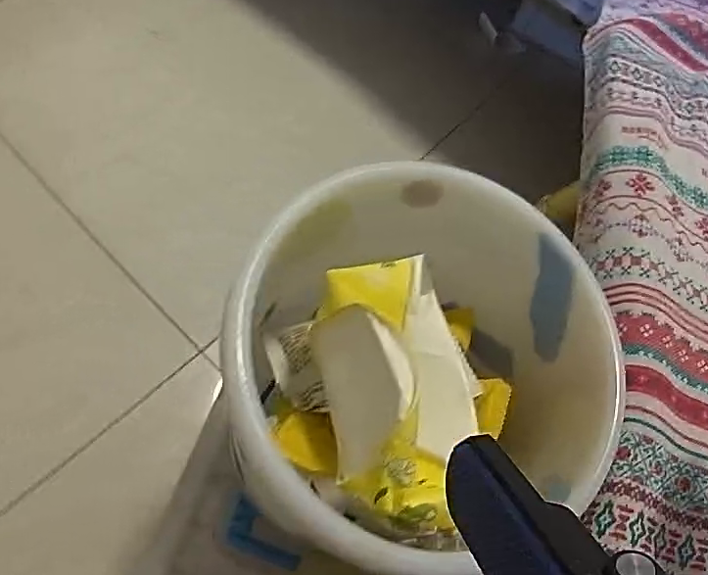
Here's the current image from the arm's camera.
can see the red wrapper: NO
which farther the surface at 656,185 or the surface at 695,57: the surface at 695,57
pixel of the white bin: 425,372
